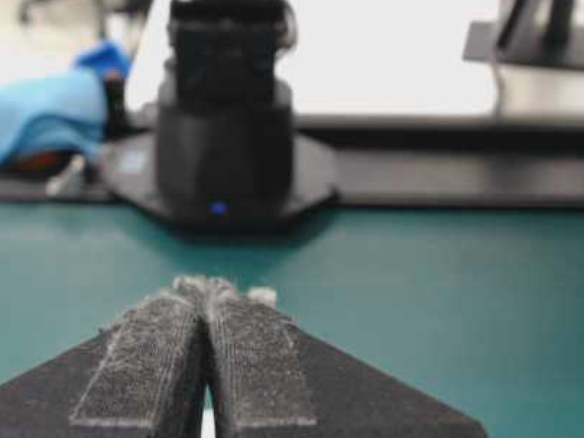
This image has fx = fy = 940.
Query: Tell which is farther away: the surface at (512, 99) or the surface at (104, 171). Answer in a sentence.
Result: Between the surface at (512, 99) and the surface at (104, 171), the object deeper in the scene is the surface at (512, 99).
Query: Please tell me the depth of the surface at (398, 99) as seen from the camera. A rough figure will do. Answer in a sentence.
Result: In this image, the depth of the surface at (398, 99) is roughly 1111 mm.
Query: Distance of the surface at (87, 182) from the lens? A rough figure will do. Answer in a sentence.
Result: From the lens, the surface at (87, 182) is about 830 mm away.
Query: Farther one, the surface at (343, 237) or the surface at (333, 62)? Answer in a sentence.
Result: From the camera's viewpoint, the farther of the surface at (343, 237) and the surface at (333, 62) is the surface at (333, 62).
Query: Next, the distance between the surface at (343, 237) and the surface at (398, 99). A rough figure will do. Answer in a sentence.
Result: The Euclidean distance from the surface at (343, 237) to the surface at (398, 99) measures 358 mm.
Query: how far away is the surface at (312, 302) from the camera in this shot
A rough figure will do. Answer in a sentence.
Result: The camera is separated from the surface at (312, 302) by 704 mm.
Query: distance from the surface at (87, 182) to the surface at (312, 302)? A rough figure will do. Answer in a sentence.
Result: The actual distance between the surface at (87, 182) and the surface at (312, 302) is close to 253 mm.
